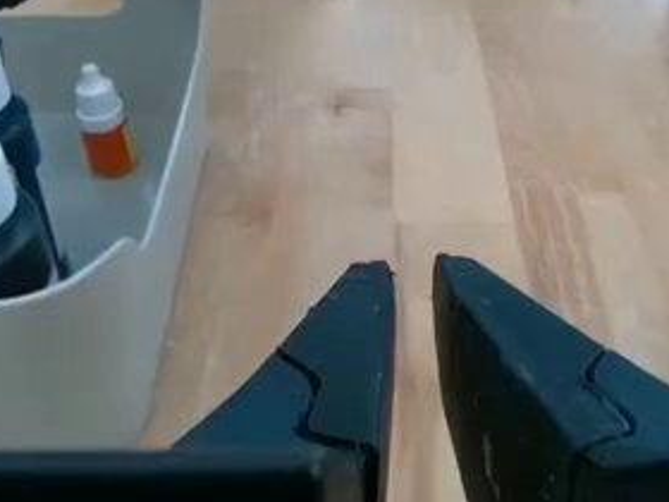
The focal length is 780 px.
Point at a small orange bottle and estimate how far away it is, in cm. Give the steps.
Position in the image: (101, 108)
Edge pixels: (89, 64), (117, 178)
Apparent size = sqrt((117 - 89)^2 + (178 - 64)^2) = 117 px
Actual size ≈ 4.8 cm
Depth = focal length * actual size / apparent size = 780 * 4.8 / 117 = 32.0 cm
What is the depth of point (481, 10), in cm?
44.7
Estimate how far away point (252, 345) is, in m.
0.25
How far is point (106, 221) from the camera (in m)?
0.30
